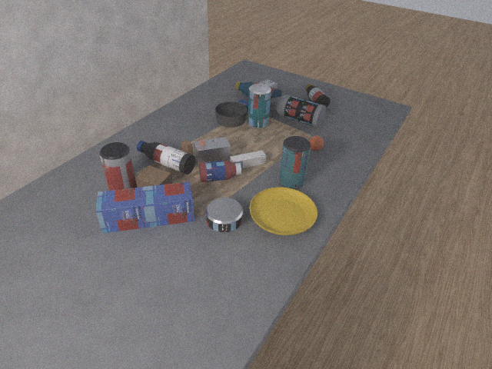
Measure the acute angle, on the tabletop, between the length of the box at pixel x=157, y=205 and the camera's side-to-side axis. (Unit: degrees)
13
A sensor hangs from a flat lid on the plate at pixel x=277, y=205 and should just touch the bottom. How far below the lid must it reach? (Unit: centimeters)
2
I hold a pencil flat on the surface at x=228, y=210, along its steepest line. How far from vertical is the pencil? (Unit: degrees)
90
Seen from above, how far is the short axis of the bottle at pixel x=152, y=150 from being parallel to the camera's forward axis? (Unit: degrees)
29
